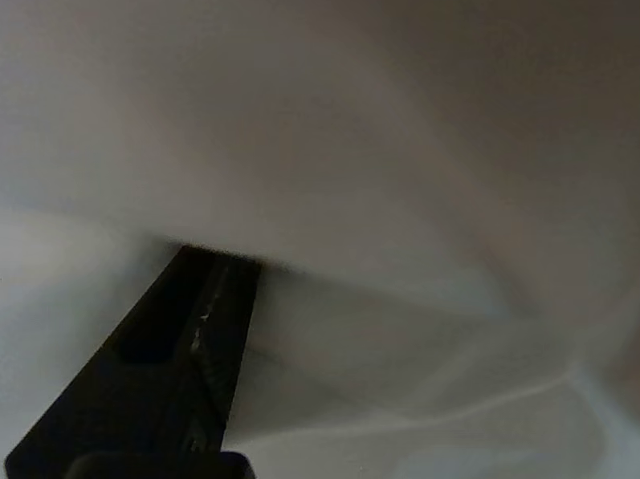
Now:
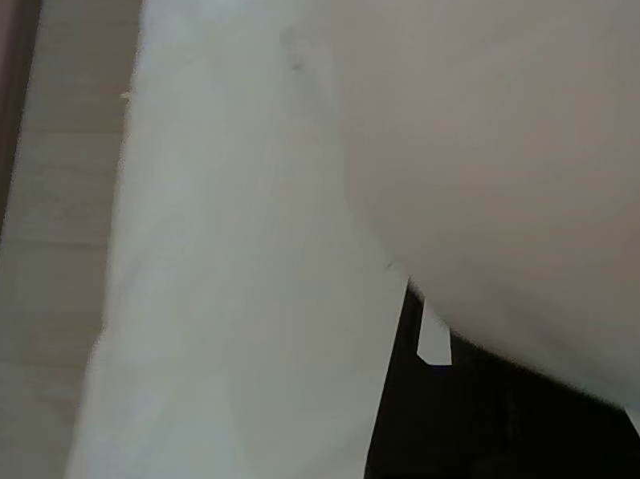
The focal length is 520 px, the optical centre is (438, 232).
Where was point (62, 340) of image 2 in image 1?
out of view
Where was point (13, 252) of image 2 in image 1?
out of view
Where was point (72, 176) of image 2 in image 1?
out of view
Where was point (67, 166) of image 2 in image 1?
out of view
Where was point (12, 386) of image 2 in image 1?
out of view
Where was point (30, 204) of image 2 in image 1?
out of view
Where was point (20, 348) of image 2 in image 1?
out of view
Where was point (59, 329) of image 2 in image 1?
out of view
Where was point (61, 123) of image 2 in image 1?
out of view
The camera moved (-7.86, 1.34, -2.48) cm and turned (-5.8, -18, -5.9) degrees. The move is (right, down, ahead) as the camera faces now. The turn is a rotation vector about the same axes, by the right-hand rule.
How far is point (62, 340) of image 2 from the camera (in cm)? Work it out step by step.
Same point in image 1: out of view, so can't triangulate
Depth ≈ 82.0 cm
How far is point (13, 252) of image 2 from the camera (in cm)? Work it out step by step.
Same point in image 1: out of view, so can't triangulate
Depth ≈ 85.4 cm
